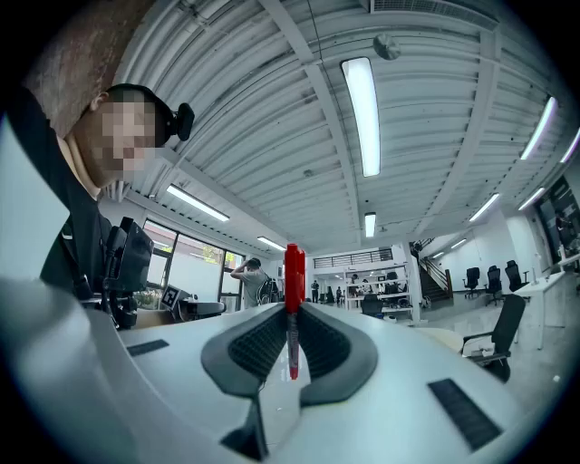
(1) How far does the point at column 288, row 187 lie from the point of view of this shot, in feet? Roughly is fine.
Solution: 7 feet
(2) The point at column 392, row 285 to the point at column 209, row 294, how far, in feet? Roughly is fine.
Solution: 27 feet
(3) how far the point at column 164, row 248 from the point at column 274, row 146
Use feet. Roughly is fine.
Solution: 12 feet
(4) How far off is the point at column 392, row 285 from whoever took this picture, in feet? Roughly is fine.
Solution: 20 feet
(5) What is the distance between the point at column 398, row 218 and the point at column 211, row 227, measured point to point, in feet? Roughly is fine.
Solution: 16 feet
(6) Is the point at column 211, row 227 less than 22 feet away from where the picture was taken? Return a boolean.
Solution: true
